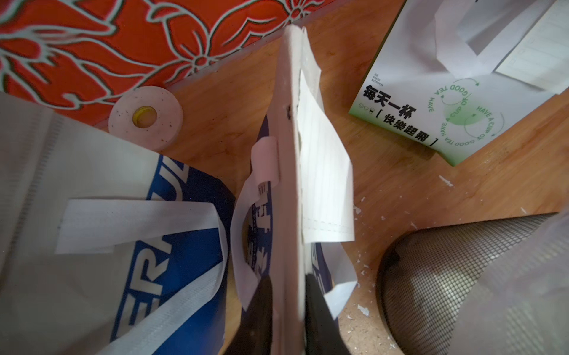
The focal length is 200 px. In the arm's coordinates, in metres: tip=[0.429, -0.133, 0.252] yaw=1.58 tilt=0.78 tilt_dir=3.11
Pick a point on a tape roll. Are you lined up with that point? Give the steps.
Tape roll: pixel (145, 119)
Spot straight below the gripper: (288, 284)
Gap right in the picture ≈ -0.248 m
Gap up in the picture ≈ 0.214 m
Picture right, in the arm's axes = (cos(yaw), sin(yaw)) = (cos(1.58), sin(1.58)) = (-0.009, 1.000)
Picture up, in the arm's axes = (-sin(yaw), cos(yaw)) = (-1.000, -0.009)
Move = gap right · picture right + gap up · picture up = -0.248 · (-0.009, 1.000) + 0.214 · (-1.000, -0.009) = (-0.212, -0.250) m
Target = tip + move = (0.429, -0.133) + (-0.212, -0.250) = (0.217, -0.383) m
Distance to move = √((-0.212)² + (-0.250)²) = 0.328 m
Lined up (within 0.02 m)? 0.328 ≥ 0.02, so no
